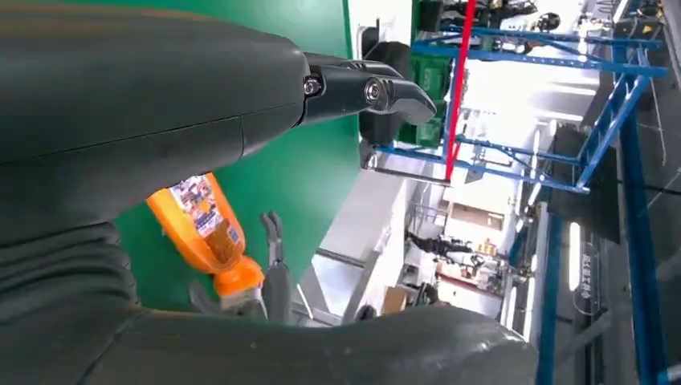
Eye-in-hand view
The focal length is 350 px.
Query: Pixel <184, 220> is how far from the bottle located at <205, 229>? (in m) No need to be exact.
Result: around 0.03 meters
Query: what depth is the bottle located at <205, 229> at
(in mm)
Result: around 419 millimeters
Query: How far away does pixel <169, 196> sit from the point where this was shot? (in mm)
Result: around 371 millimeters
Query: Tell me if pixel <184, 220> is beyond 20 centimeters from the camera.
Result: yes
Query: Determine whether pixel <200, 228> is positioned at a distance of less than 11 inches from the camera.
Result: no
